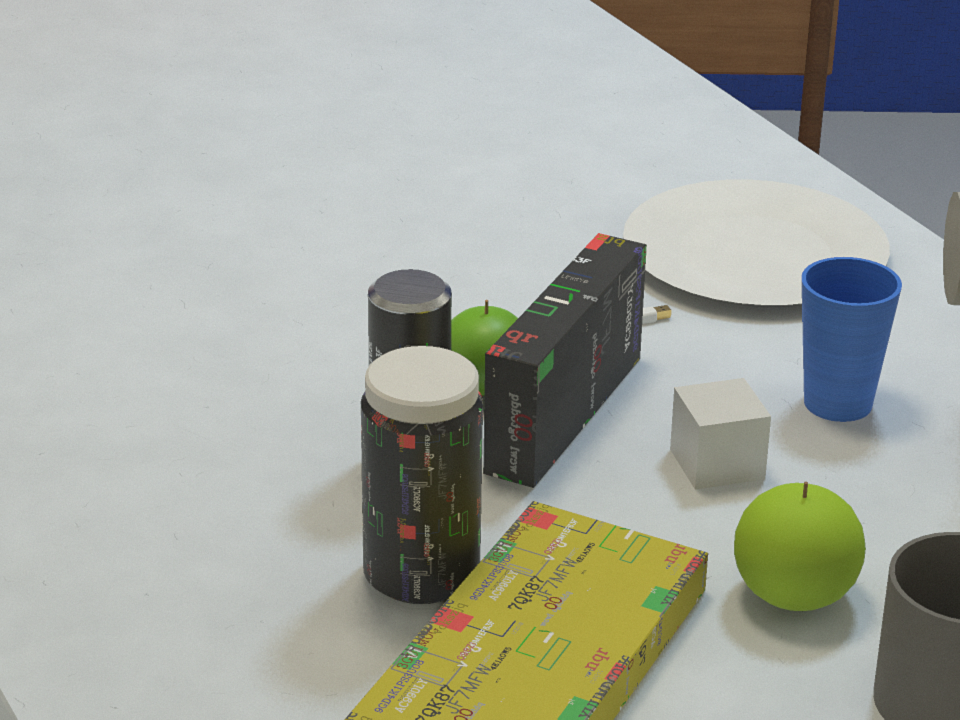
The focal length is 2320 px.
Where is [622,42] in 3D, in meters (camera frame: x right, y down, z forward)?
(0.131, -0.292, 2.133)

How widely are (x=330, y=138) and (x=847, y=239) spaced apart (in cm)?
45.0

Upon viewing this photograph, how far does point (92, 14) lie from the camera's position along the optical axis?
2.172 m

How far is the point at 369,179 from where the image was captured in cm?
188.7

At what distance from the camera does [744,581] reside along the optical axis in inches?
56.15

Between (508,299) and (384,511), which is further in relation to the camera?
(508,299)

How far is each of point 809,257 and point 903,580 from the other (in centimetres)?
49.8

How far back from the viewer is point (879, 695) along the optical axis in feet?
4.324

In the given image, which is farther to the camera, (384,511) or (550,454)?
(550,454)

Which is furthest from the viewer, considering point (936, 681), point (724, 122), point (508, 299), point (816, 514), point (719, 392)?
point (724, 122)

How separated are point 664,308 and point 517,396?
0.824 feet

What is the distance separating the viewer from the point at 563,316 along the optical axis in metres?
1.514

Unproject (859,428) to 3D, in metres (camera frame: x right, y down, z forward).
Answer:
(0.258, 0.047, 1.577)

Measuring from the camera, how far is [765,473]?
1520 millimetres

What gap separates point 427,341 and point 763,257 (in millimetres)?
410

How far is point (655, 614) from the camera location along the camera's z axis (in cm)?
134.8

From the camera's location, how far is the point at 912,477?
1.527m
